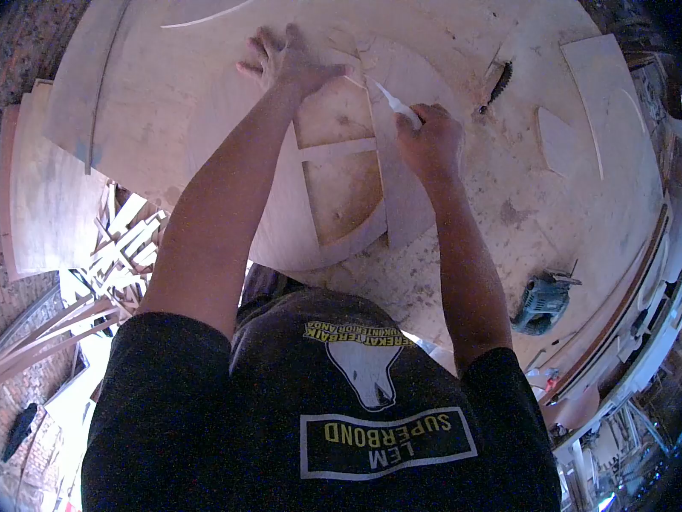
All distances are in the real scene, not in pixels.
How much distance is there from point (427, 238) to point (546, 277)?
1.221 feet

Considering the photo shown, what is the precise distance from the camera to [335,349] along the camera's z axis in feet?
0.808

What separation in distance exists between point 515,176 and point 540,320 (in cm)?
40.7

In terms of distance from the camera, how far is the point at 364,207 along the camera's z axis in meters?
0.466

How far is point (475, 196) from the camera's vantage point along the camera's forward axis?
46.6 cm

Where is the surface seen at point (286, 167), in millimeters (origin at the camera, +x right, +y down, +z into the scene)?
(-91, -150, 421)

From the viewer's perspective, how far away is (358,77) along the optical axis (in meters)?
0.359

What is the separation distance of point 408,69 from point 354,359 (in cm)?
44.8

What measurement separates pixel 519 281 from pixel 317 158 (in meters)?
0.567

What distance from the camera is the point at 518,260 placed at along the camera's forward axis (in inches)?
21.21

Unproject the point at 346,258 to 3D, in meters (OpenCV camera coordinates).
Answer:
(0.010, 0.004, 0.500)

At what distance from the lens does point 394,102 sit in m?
0.346

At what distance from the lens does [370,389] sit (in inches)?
8.40

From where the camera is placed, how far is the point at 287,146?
40.5cm

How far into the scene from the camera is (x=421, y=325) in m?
0.590

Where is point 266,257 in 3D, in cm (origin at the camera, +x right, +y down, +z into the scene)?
(-14.0, 0.2, 47.9)
